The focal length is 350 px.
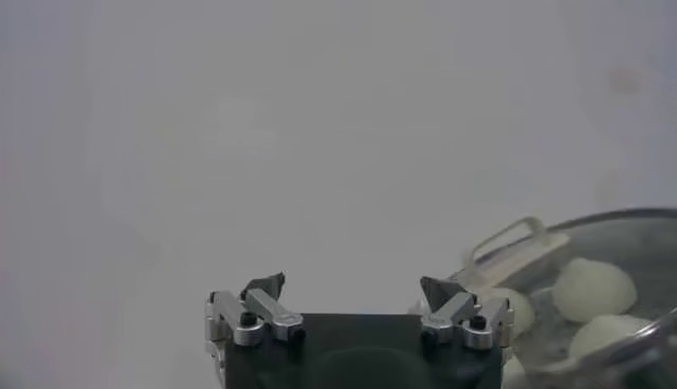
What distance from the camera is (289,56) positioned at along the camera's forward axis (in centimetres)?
53.4

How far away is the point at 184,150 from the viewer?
1.746 feet

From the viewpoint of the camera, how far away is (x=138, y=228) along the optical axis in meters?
0.533

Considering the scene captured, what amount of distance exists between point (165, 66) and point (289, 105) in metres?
0.198

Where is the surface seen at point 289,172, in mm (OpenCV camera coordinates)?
(-78, -36, 538)

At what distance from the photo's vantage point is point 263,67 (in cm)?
53.3

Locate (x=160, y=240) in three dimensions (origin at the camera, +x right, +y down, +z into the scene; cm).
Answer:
(-27.8, 6.9, 53.4)

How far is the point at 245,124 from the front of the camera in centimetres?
53.4

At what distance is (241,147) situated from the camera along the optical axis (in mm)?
535

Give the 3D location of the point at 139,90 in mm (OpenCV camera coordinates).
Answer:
(-308, -162, 528)

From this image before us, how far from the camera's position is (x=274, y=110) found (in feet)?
1.755

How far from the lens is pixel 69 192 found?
1.731 ft

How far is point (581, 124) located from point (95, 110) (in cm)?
75.7

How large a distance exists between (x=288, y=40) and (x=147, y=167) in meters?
0.291

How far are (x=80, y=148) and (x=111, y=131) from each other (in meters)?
0.053

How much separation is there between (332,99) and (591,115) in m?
0.413

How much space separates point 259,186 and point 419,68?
30.9 centimetres

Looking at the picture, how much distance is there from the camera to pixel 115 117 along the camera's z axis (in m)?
0.528
